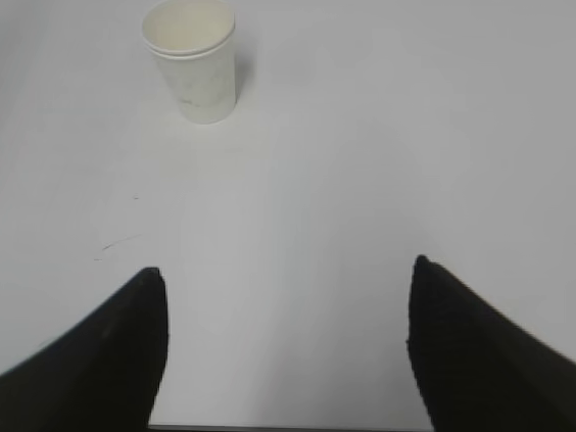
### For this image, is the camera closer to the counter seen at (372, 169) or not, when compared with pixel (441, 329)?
no

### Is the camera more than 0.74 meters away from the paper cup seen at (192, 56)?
no

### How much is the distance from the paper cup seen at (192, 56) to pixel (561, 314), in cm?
31.3 centimeters

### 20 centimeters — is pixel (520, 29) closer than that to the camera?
no

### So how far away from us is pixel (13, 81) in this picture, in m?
0.460 meters

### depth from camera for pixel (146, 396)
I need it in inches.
4.2 inches

